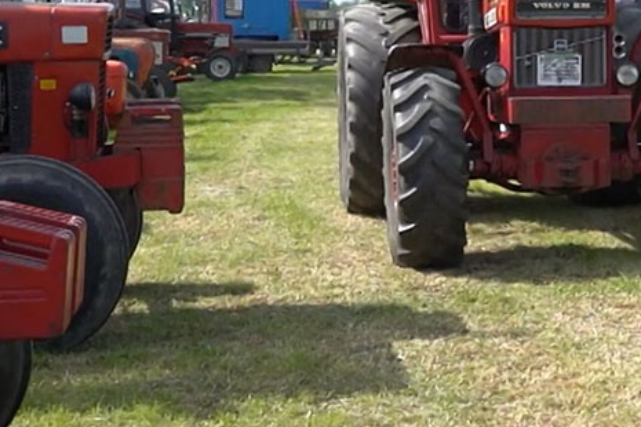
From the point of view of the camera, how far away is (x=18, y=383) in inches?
168

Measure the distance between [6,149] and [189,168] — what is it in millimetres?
5523

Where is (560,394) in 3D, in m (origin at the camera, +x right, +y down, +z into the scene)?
(0.86, 0.65, 4.87)

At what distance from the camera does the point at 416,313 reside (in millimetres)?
6224

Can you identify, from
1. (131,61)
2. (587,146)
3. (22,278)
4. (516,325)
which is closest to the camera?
(22,278)

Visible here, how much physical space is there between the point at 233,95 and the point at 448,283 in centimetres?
1681

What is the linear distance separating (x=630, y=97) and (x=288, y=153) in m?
6.43

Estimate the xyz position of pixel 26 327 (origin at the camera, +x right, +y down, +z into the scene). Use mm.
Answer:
(-762, 294, 3710)

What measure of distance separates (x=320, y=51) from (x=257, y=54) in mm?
5860

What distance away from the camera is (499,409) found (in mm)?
4722

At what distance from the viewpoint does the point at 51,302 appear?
3702 mm

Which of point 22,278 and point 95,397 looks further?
point 95,397

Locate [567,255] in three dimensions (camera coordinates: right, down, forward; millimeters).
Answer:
(1368, 237, 7514)

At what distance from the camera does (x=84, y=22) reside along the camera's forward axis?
676 centimetres

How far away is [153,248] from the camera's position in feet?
26.7

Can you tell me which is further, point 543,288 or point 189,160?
point 189,160

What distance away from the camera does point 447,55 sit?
7.49 meters

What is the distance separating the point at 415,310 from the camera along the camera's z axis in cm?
628

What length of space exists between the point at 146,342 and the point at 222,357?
0.49m

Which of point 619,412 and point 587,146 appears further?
point 587,146

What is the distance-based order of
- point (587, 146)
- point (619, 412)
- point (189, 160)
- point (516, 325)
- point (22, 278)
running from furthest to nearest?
1. point (189, 160)
2. point (587, 146)
3. point (516, 325)
4. point (619, 412)
5. point (22, 278)

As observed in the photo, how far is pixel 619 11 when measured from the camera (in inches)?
318

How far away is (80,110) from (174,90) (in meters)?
13.2
